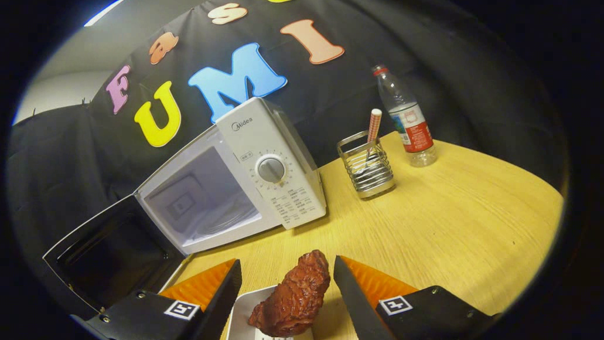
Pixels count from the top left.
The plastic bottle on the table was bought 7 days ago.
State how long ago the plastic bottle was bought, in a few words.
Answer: 7 days ago
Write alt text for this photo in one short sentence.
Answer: A gripper reaches toward a lumpy reddish-brown item on a wooden table, with an open microwave and colourful letters behind it.
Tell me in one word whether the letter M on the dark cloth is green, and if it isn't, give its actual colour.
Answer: Blue
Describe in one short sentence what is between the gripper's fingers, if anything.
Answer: A reddish-brown, lumpy item that looks like a piece of cooked meat is between the fingers.
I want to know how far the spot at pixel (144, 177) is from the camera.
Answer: approximately 740 mm
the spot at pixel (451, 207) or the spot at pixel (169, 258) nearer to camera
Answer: the spot at pixel (451, 207)
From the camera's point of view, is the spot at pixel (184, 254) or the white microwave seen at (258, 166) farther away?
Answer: the spot at pixel (184, 254)
